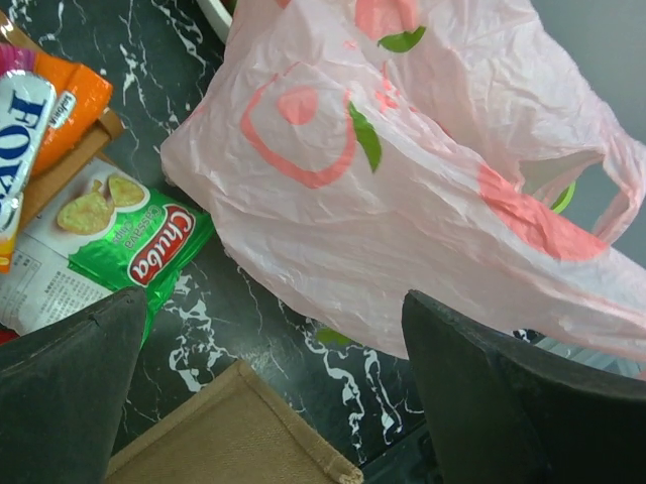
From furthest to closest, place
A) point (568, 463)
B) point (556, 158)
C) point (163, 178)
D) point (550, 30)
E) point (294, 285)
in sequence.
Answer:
1. point (550, 30)
2. point (163, 178)
3. point (556, 158)
4. point (294, 285)
5. point (568, 463)

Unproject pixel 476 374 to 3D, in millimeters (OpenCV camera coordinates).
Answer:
(33, 29, 98)

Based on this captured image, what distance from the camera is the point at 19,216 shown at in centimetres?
24.7

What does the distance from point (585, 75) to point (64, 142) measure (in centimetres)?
61.0

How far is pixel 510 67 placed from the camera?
33.6cm

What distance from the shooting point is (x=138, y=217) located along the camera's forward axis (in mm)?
326

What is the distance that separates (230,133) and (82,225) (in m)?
0.134

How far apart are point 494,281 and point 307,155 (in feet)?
0.405

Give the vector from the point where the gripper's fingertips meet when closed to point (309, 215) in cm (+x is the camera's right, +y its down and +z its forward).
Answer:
(0.9, -3.6, 12.4)

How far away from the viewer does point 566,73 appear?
13.41 inches

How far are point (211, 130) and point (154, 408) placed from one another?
11.39 inches

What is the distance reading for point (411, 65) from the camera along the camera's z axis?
35.0 cm

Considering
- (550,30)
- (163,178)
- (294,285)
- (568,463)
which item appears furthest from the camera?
(550,30)

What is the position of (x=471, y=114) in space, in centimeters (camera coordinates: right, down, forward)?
(11.2, -9.7, 34.3)

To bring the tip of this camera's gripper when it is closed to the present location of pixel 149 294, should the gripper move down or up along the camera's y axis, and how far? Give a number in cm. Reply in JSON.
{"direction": "down", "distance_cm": 2.4}

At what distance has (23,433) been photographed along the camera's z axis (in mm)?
74

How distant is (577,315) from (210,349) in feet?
1.094

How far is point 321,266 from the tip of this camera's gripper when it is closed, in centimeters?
14.0

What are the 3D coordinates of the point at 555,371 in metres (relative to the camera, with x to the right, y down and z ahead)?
(0.042, 0.024, 0.083)

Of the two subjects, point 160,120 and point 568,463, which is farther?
point 160,120

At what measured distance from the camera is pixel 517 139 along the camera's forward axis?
13.44 inches

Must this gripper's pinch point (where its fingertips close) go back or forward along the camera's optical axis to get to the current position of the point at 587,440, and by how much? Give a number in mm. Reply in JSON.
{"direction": "back", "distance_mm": 84}

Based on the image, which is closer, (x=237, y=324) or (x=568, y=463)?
(x=568, y=463)

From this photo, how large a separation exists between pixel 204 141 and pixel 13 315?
0.609 ft

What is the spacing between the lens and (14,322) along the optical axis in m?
0.292

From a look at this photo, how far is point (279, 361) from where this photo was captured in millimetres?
472

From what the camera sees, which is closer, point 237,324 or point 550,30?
point 237,324
